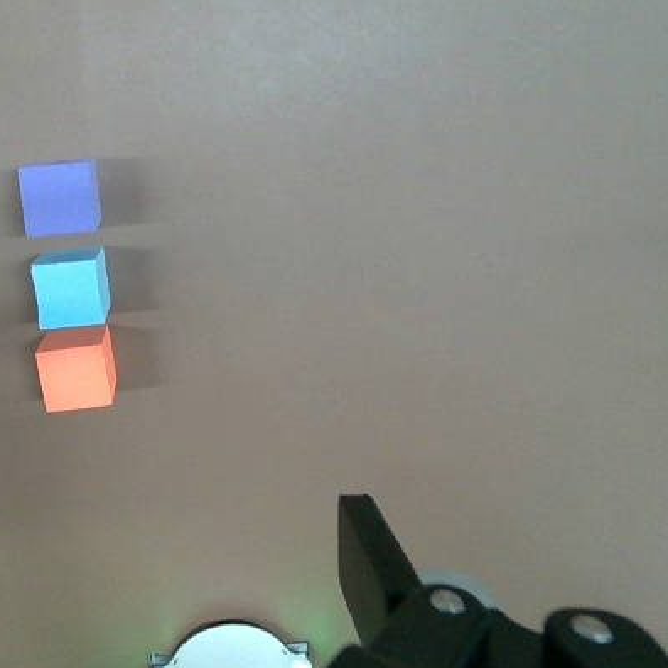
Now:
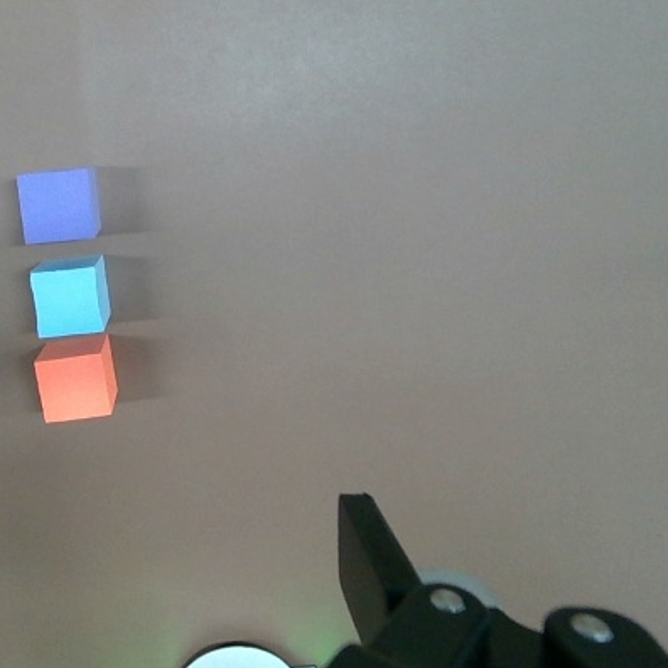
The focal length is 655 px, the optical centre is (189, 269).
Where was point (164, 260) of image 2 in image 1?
[164, 251]
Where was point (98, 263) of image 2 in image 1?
[99, 256]
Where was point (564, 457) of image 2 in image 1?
[553, 445]
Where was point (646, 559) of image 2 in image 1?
[629, 541]
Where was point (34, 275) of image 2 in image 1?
[35, 267]
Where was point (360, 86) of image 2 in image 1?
[361, 79]
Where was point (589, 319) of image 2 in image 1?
[582, 311]
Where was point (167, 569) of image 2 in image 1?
[165, 552]
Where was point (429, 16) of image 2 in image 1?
[432, 9]
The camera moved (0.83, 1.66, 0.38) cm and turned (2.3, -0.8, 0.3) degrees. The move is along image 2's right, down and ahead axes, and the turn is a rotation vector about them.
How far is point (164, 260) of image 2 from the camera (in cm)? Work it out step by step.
Match in image 1: (164, 251)
Lens distortion: small
With the camera's turn undone = (164, 251) rotated by (-2.3, 0.8, -0.3) degrees = (173, 277)
Parallax in y = 277 - 260 = 17 px
Pixels from centre = 277 - 269 = 8 px
Depth = (focal length * move down - pixels from centre * move ahead) / parallax = (655 * 1.66 - 8 * 0.38) / 17 = (1087.3 - 3.04) / 17 = 1084.26 / 17 = 63.8 cm
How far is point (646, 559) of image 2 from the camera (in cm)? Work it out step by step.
Match in image 1: (629, 541)
Lens distortion: small
With the camera's turn undone = (629, 541) rotated by (-2.3, 0.8, -0.3) degrees = (652, 573)
Parallax in y = 573 - 559 = 14 px
Pixels from centre = 573 - 269 = 304 px
Depth = (focal length * move down - pixels from centre * move ahead) / parallax = (655 * 1.66 - 304 * 0.38) / 14 = (1087.3 - 115.52) / 14 = 971.78 / 14 = 69.4 cm
